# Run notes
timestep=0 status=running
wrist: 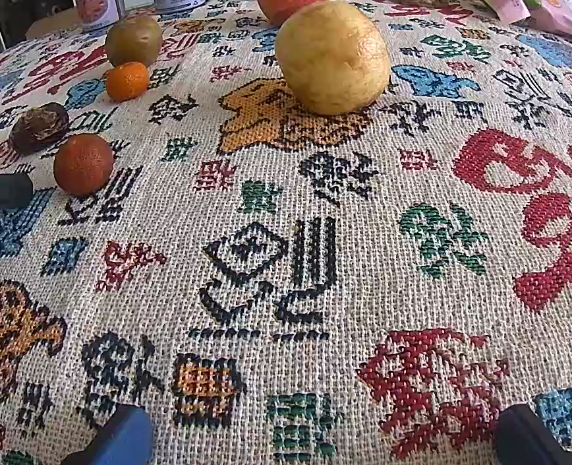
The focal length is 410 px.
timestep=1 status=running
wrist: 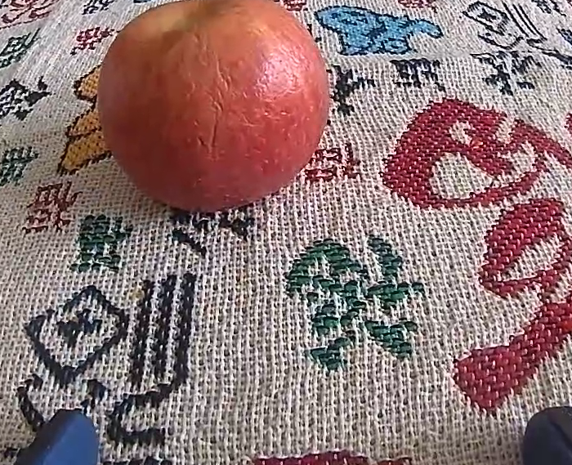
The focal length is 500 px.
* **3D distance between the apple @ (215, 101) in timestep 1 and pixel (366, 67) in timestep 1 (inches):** 3.8
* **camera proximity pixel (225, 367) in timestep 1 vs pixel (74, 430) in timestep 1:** pixel (74, 430) in timestep 1
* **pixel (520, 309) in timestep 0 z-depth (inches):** 4.9
